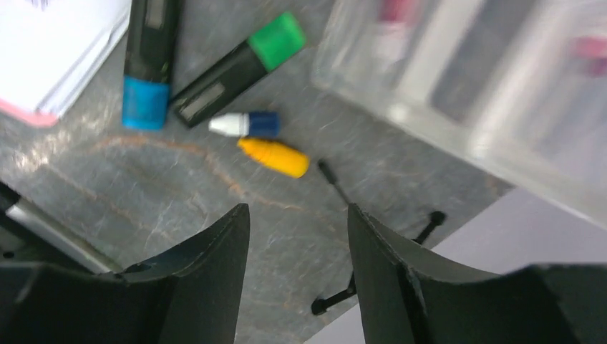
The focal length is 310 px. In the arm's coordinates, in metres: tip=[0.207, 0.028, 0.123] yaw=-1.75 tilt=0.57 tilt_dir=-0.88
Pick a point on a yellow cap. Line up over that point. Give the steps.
Yellow cap: pixel (270, 153)
Where the gripper would land: (247, 137)
Gap right in the image ≈ 0.018 m
Gap up in the image ≈ -0.015 m
Image right, in the arm's axes = (cos(yaw), sin(yaw)) = (cos(-1.75), sin(-1.75)) = (-0.178, -0.984)
Image up, in the arm's axes = (-sin(yaw), cos(yaw)) = (0.984, -0.178)
Move = gap right × image right + gap up × image up = 0.018 × (-0.178, -0.984) + (-0.015) × (0.984, -0.178) = (-0.018, -0.015) m
Target = tip + move = (0.207, 0.028) + (-0.018, -0.015) = (0.189, 0.013) m
Distance to move = √((-0.018)² + (-0.015)²) = 0.023 m
Lined up before moving (within 0.02 m)? 0.023 ≥ 0.02, so no
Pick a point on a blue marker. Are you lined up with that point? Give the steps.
Blue marker: pixel (154, 13)
Where the gripper would land: (247, 137)
Gap right in the image ≈ -0.050 m
Gap up in the image ≈ 0.084 m
Image right, in the arm's axes = (cos(yaw), sin(yaw)) = (cos(-1.75), sin(-1.75)) = (-0.178, -0.984)
Image up, in the arm's axes = (-sin(yaw), cos(yaw)) = (0.984, -0.178)
Move = gap right × image right + gap up × image up = -0.050 × (-0.178, -0.984) + 0.084 × (0.984, -0.178) = (0.092, 0.034) m
Target = tip + move = (0.207, 0.028) + (0.092, 0.034) = (0.299, 0.062) m
Distance to move = √(0.092² + 0.034²) = 0.098 m
Lined up (within 0.02 m)? 0.098 ≥ 0.02, so no
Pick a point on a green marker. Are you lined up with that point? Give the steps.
Green marker: pixel (275, 43)
Where the gripper would land: (247, 137)
Gap right in the image ≈ 0.025 m
Gap up in the image ≈ 0.066 m
Image right, in the arm's axes = (cos(yaw), sin(yaw)) = (cos(-1.75), sin(-1.75)) = (-0.178, -0.984)
Image up, in the arm's axes = (-sin(yaw), cos(yaw)) = (0.984, -0.178)
Move = gap right × image right + gap up × image up = 0.025 × (-0.178, -0.984) + 0.066 × (0.984, -0.178) = (0.060, -0.036) m
Target = tip + move = (0.207, 0.028) + (0.060, -0.036) = (0.267, -0.008) m
Distance to move = √(0.060² + (-0.036)²) = 0.070 m
Lined up (within 0.02 m)? 0.070 ≥ 0.02, so no
